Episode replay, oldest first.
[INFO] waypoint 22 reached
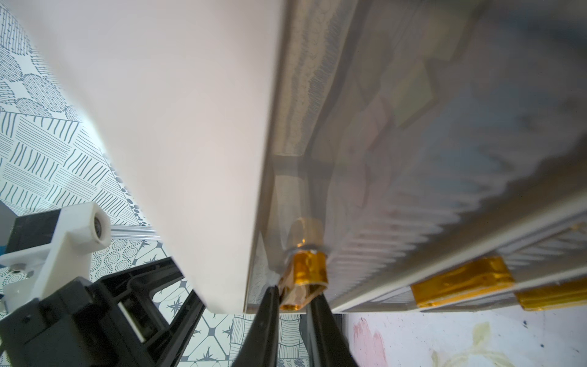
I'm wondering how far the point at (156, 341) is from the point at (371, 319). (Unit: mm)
360mm

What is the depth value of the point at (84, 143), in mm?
473mm

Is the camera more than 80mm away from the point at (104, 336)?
Yep

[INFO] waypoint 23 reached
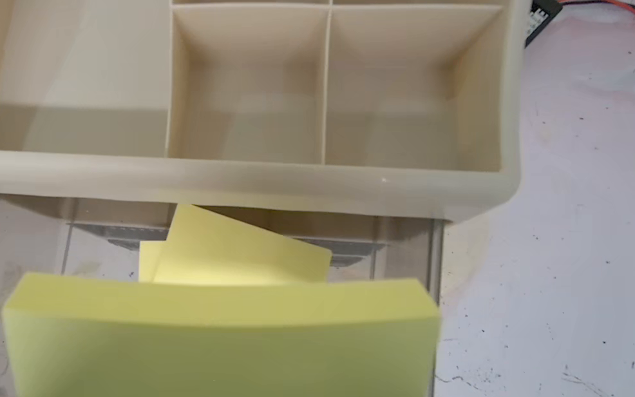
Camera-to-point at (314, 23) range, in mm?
150mm

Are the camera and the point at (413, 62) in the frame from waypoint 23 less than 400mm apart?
Yep

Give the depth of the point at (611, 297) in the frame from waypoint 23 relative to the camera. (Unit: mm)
418mm

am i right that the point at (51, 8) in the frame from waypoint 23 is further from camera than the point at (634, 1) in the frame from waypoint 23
Nope

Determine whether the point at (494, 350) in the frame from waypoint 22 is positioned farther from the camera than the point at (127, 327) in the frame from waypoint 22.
Yep

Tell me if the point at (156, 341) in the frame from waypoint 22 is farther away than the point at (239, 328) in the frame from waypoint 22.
Nope

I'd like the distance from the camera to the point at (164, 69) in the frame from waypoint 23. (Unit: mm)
166mm

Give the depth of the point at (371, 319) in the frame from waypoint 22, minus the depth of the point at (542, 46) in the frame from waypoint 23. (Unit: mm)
-96mm

